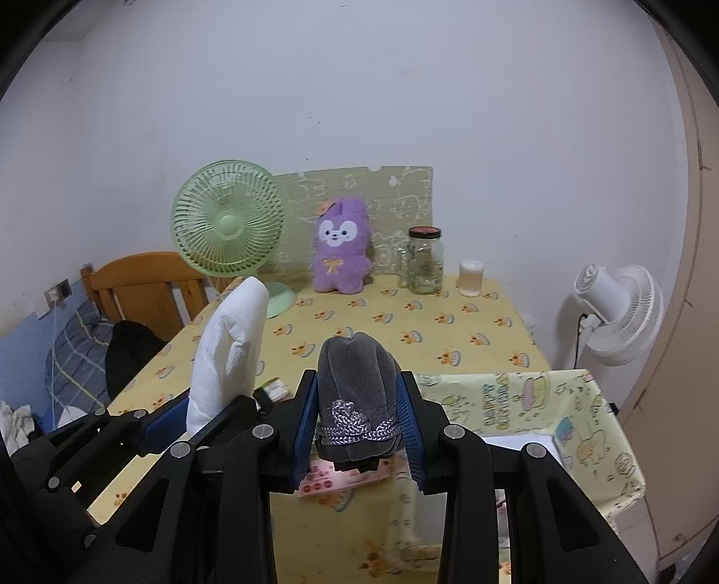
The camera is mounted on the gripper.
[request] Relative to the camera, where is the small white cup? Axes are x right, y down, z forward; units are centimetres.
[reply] 25.3, -6.8, 58.0
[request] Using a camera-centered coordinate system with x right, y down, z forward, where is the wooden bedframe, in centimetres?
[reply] -81.1, -8.2, 82.5
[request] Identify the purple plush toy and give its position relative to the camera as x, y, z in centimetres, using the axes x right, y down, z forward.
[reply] -3.4, -13.8, 60.8
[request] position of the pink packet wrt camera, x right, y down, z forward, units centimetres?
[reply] -3.3, 17.3, 23.5
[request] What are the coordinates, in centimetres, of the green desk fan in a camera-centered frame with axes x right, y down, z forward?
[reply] -21.9, -12.9, 42.8
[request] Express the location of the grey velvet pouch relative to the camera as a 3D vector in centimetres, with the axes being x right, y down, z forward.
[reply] 0.0, 2.9, 10.8
